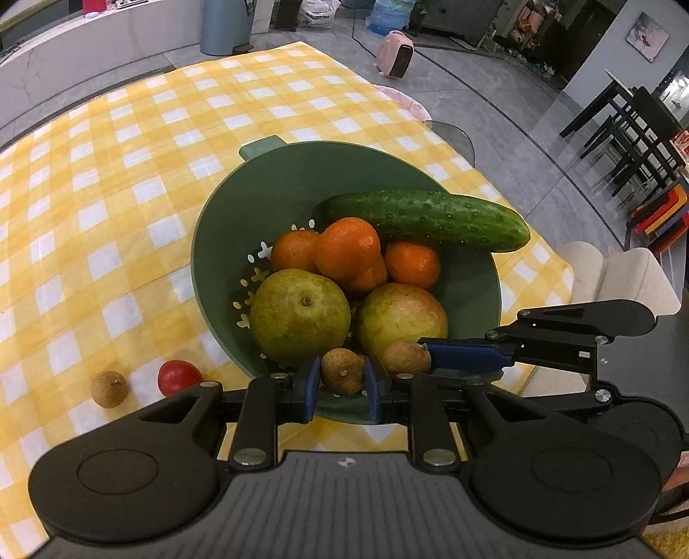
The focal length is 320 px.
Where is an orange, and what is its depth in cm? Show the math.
Location: (348, 247)
Edges: (318, 269), (374, 229)
Apparent span = √((374 − 318)² + (269 − 229)²) = 69 px
Actual span ≈ 4.3 cm
Distance = focal length × actual span ÷ apparent span = 320 × 4.3 ÷ 69 = 19.9 cm
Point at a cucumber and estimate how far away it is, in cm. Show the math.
Location: (426, 216)
Edges: (420, 241), (426, 190)
Apparent span = √((426 − 420)² + (241 − 190)²) = 51 px
Actual span ≈ 3.6 cm
Distance = focal length × actual span ÷ apparent span = 320 × 3.6 ÷ 51 = 22.6 cm
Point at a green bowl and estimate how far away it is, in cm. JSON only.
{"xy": [271, 195], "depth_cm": 22.6}
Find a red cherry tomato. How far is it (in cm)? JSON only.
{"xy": [178, 375], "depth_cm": 17.8}
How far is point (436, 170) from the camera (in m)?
0.377
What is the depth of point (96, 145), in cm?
26.0
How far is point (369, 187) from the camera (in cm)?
25.5
